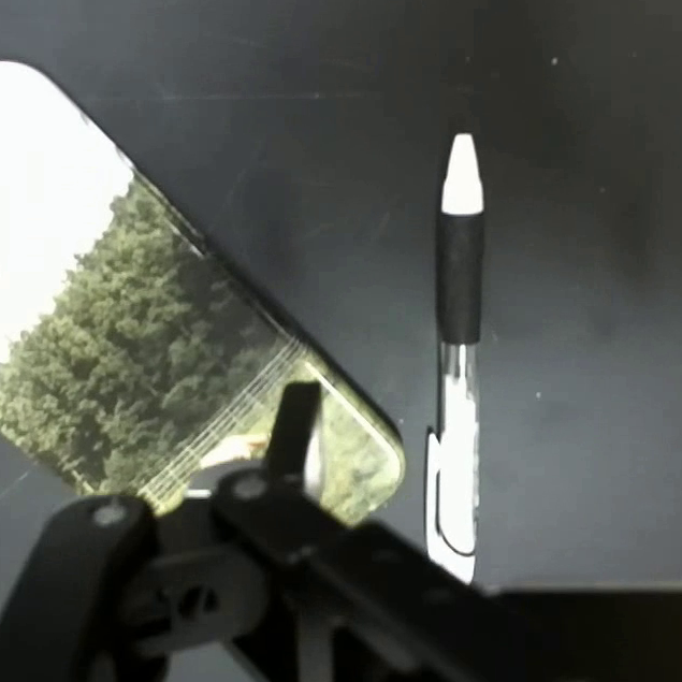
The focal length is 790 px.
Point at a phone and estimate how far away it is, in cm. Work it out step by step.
Position in the image: (13, 257)
Edge pixels: (16, 446), (212, 250)
Size in pixels = √((212 - 16)² + (446 - 250)²) = 277 px
Physical size ≈ 7.4 cm
Depth = focal length × physical size / size in pixels = 790 × 7.4 / 277 = 21.1 cm
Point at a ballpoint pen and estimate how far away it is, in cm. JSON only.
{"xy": [452, 441], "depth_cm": 22.3}
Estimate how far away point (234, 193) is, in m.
0.200
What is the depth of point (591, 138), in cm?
20.3
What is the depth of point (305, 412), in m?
0.140
